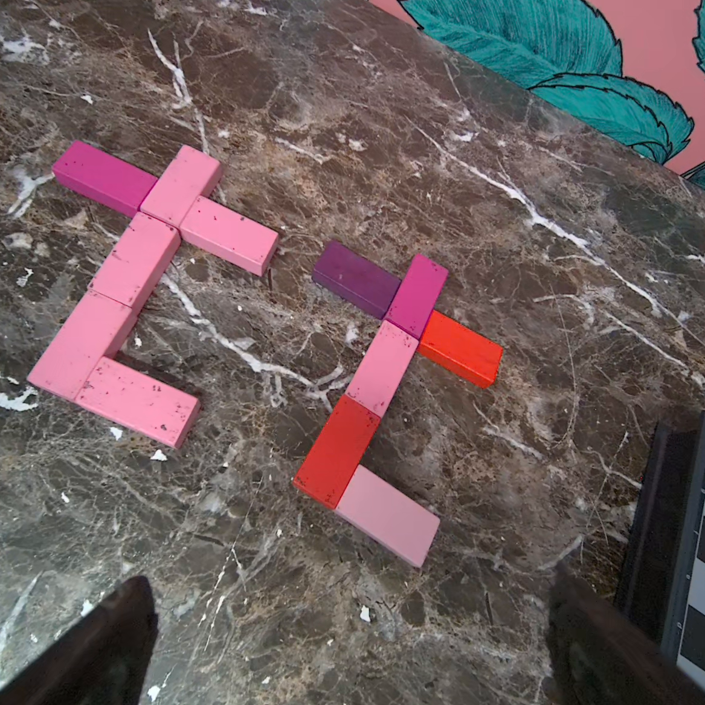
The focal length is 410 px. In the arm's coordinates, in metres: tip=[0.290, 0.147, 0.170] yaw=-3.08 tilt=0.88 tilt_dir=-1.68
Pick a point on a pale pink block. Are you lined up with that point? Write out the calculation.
Pale pink block: at (376, 507)
Going straight down, the gripper lands at: (296, 566)
Gap right in the image ≈ 0.044 m
Gap up in the image ≈ 0.031 m
Image right, in the arm's axes = (cos(yaw), sin(yaw)) = (cos(-3.08), sin(-3.08)) = (-0.998, -0.062)
Image up, in the arm's axes = (-sin(yaw), cos(yaw)) = (0.062, -0.998)
Move = gap right × image right + gap up × image up = 0.044 × (-0.998, -0.062) + 0.031 × (0.062, -0.998) = (-0.042, -0.034) m
Goal = tip + move = (0.290, 0.147) + (-0.042, -0.034) = (0.248, 0.113) m
Length of the move = √((-0.042)² + (-0.034)²) = 0.054 m
Lined up (within 0.02 m)? 0.054 ≥ 0.02, so no
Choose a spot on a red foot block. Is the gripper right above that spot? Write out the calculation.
Red foot block: at (348, 432)
Going straight down, the gripper lands at: (296, 566)
Gap right in the image ≈ 0.027 m
Gap up in the image ≈ 0.073 m
Image right, in the arm's axes = (cos(yaw), sin(yaw)) = (cos(-3.08), sin(-3.08)) = (-0.998, -0.062)
Image up, in the arm's axes = (-sin(yaw), cos(yaw)) = (0.062, -0.998)
Move = gap right × image right + gap up × image up = 0.027 × (-0.998, -0.062) + 0.073 × (0.062, -0.998) = (-0.022, -0.075) m
Goal = tip + move = (0.290, 0.147) + (-0.022, -0.075) = (0.268, 0.072) m
Length of the move = √((-0.022)² + (-0.075)²) = 0.078 m
Lined up (within 0.02 m)? 0.078 ≥ 0.02, so no
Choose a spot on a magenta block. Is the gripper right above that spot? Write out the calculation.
Magenta block: at (102, 177)
Going straight down, the gripper lands at: (296, 566)
Gap right in the image ≈ -0.147 m
Gap up in the image ≈ 0.223 m
Image right, in the arm's axes = (cos(yaw), sin(yaw)) = (cos(-3.08), sin(-3.08)) = (-0.998, -0.062)
Image up, in the arm's axes = (-sin(yaw), cos(yaw)) = (0.062, -0.998)
Move = gap right × image right + gap up × image up = -0.147 × (-0.998, -0.062) + 0.223 × (0.062, -0.998) = (0.161, -0.213) m
Goal = tip + move = (0.290, 0.147) + (0.161, -0.213) = (0.451, -0.066) m
Length of the move = √(0.161² + (-0.213)²) = 0.267 m
Lined up (within 0.02 m)? 0.267 ≥ 0.02, so no
